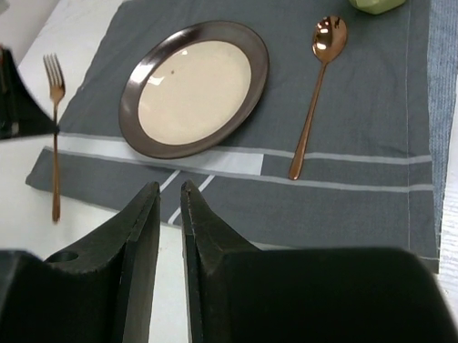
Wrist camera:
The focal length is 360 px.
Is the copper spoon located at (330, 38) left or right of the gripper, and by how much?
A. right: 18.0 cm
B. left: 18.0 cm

A

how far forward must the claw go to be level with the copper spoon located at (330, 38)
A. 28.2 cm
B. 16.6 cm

A

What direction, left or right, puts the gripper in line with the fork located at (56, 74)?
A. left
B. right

A

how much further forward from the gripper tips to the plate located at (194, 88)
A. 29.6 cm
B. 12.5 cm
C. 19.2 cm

A

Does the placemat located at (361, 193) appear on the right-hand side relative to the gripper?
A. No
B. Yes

B

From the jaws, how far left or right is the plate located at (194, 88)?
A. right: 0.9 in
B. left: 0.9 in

A

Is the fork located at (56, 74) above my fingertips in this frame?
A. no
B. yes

B

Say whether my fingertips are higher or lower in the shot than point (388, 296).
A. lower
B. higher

B

